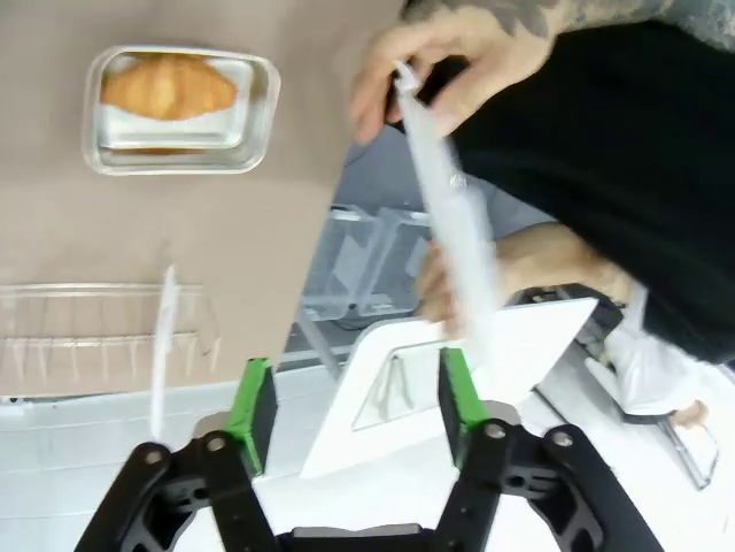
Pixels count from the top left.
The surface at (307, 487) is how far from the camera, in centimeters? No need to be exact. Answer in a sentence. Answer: Seen from the camera, the surface at (307, 487) lies at a depth of 159cm.
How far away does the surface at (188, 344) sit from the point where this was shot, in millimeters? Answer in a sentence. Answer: The estimated depth of the surface at (188, 344) from the camera is 592mm.
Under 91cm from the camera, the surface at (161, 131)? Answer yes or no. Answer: Yes
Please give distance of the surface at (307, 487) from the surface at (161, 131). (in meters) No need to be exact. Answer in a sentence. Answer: distance from the surface at (307, 487) to the surface at (161, 131) is roughly 1.56m
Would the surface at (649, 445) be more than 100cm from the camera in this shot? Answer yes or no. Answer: Yes
